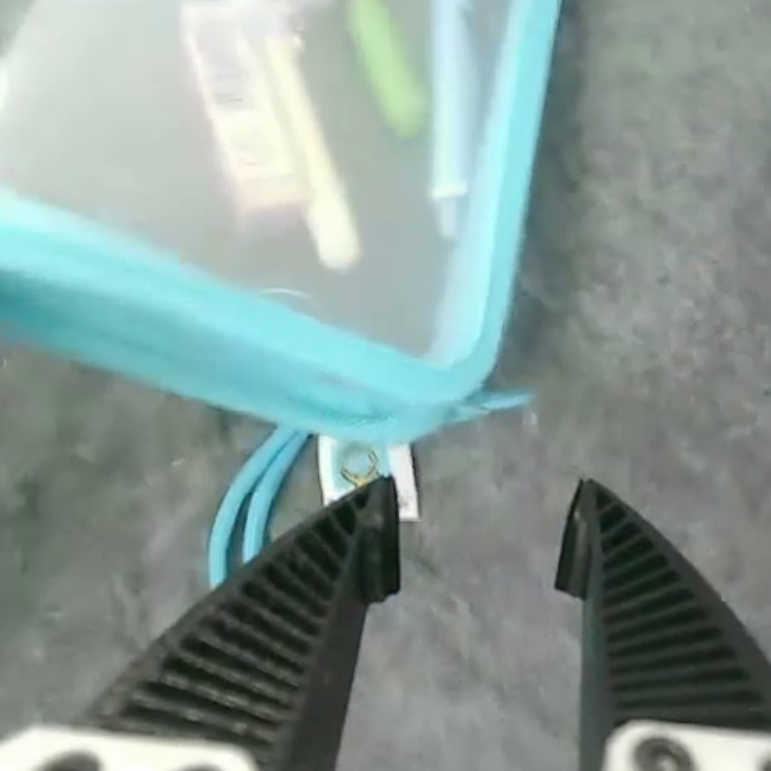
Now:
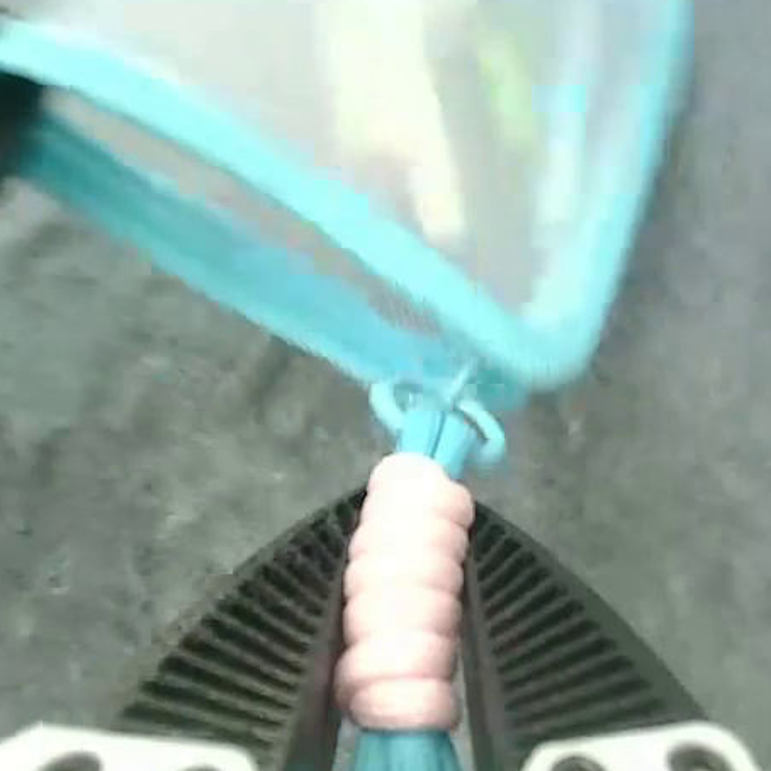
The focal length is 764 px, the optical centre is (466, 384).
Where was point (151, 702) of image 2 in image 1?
on the gripper
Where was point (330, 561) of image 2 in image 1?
on the gripper
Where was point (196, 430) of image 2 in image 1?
[165, 453]
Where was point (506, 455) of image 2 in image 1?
[468, 449]
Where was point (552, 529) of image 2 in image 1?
[515, 515]
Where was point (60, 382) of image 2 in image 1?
[31, 420]
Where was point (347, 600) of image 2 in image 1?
hidden
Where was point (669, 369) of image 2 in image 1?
[631, 344]
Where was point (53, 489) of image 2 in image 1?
[43, 521]
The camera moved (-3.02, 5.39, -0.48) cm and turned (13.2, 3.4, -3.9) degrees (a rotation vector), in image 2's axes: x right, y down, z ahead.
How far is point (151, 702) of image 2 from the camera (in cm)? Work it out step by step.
Same point in image 1: it moves with the camera, so can't triangulate
Depth by eye ≈ 8.1 cm
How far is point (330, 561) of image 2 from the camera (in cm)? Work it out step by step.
Same point in image 1: it moves with the camera, so can't triangulate
Depth by eye ≈ 11.1 cm
